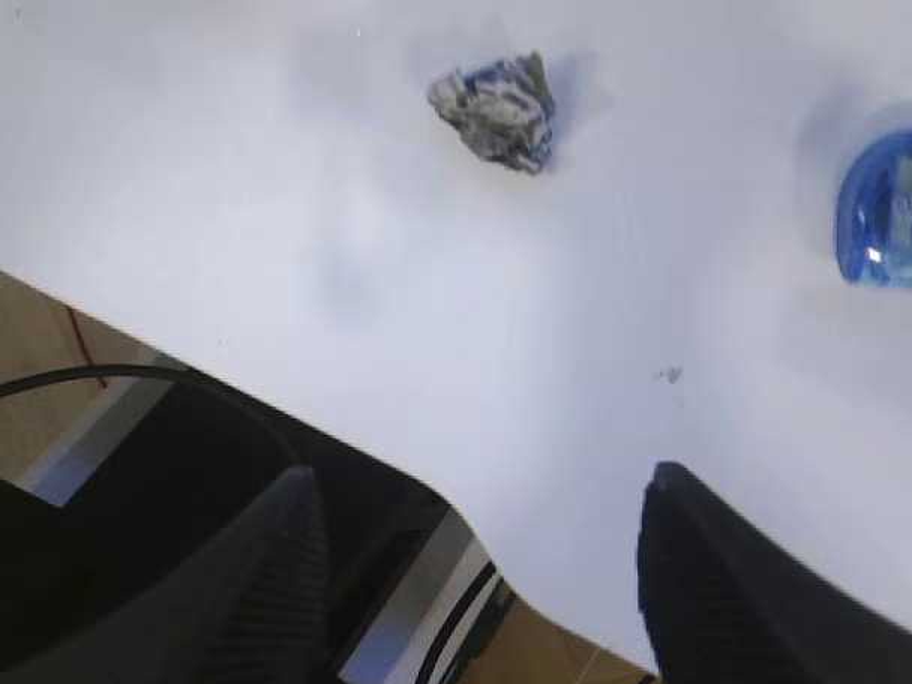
Is the blue pencil sharpener leftward or rightward of the gripper?
[A] right
[B] left
Answer: A
Suppose you drive the end effector forward by 190 millimetres. Would you still come up short of the blue pencil sharpener?
[A] No
[B] Yes
Answer: A
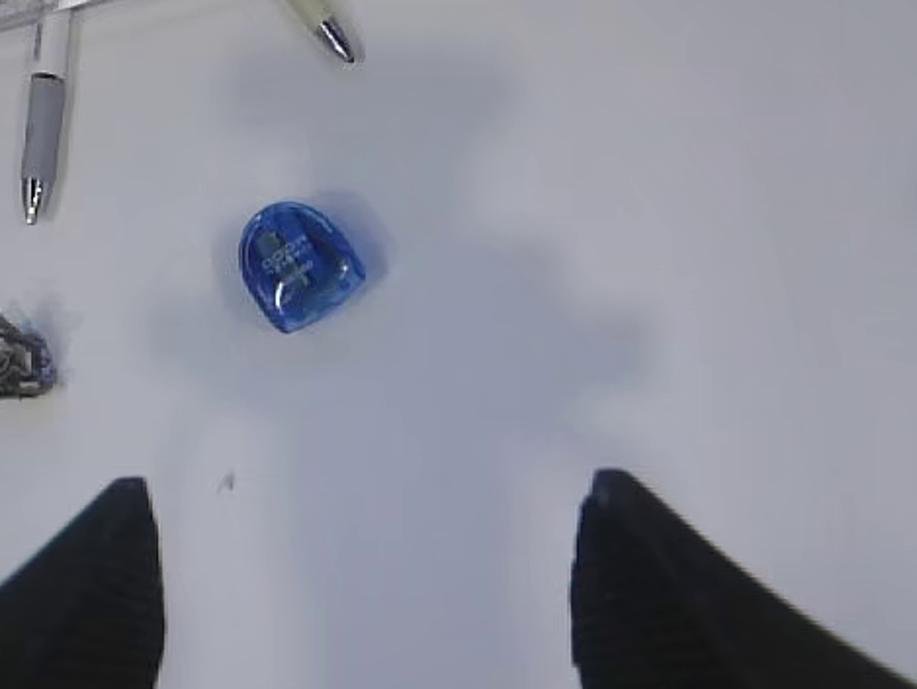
Is the blue pencil sharpener leftward or rightward of the gripper?
[A] left
[B] right
Answer: A
Suppose you drive the end effector forward by 90 millimetres. Would you still come up short of the blue pencil sharpener?
[A] No
[B] Yes
Answer: B
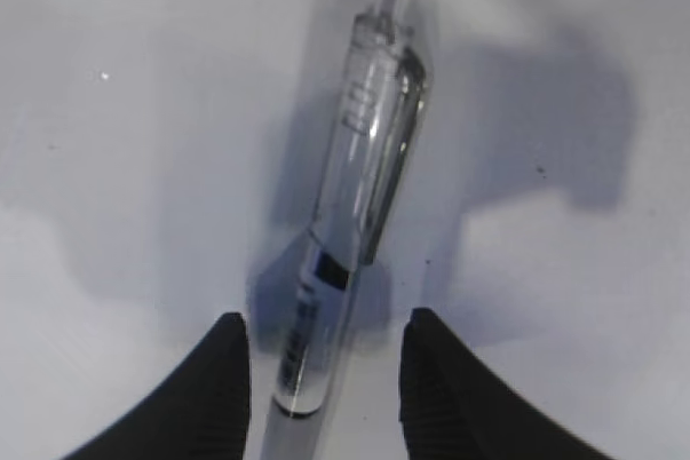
Is the pen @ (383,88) leftward or rightward of the gripper?
[A] left
[B] right
Answer: B
